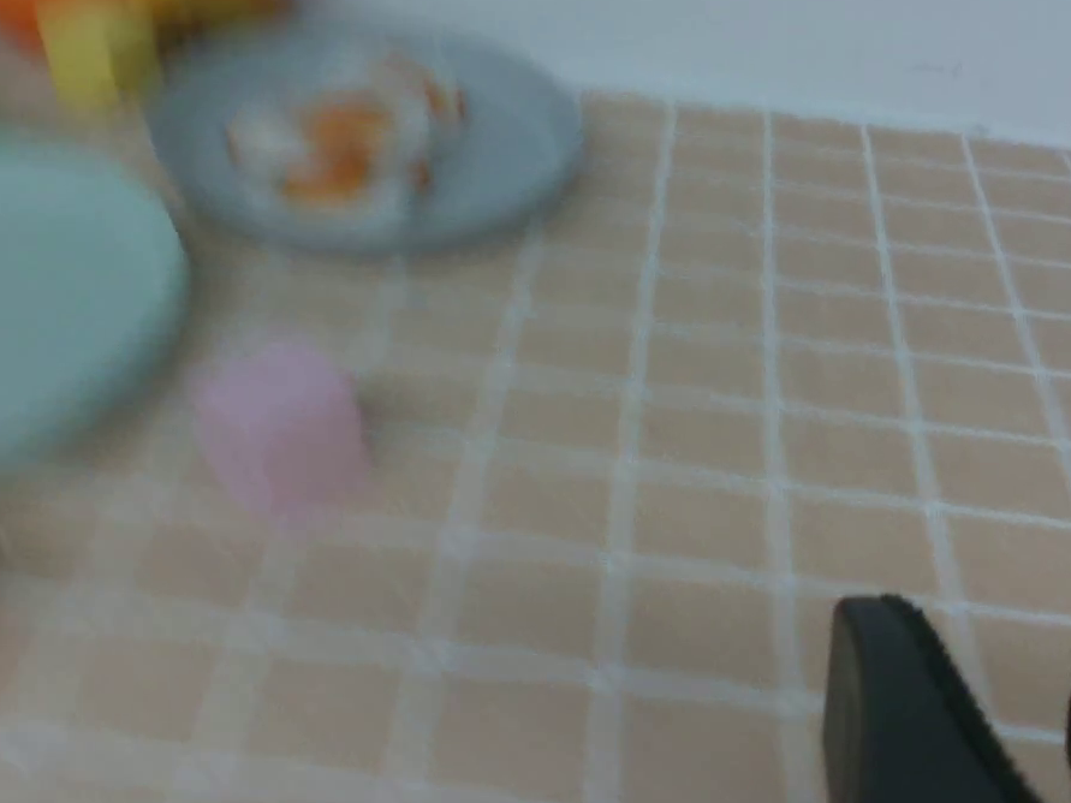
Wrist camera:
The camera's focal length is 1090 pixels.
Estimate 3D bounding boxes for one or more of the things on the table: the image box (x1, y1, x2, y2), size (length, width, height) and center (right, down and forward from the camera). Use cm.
pink block: [194, 340, 368, 519], [3.8, 3.1, 3.8], [-7.6, 1.1, 32.8] cm

